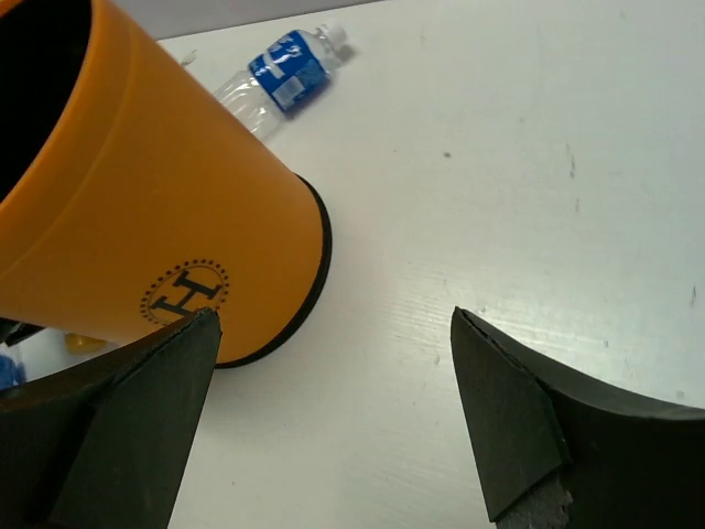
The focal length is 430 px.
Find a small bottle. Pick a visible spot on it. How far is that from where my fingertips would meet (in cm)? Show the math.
Where the fingertips would meet: pixel (334, 319), depth: about 14.9 cm
Small bottle: pixel (300, 63), depth: about 47.8 cm
Ahead = object depth - fingertip depth = 47.8 - 14.9 = 32.9 cm
Right of the fingertips: about -5.2 cm
Down from the fingertips: about -24.8 cm
Straight-line distance = sqrt(ahead^2 + right^2 + down^2) = sqrt(32.9^2 + (-5.2)^2 + (-24.8)^2) = 41.5 cm
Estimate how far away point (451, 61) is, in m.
0.452
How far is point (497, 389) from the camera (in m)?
0.103
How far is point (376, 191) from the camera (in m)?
0.436
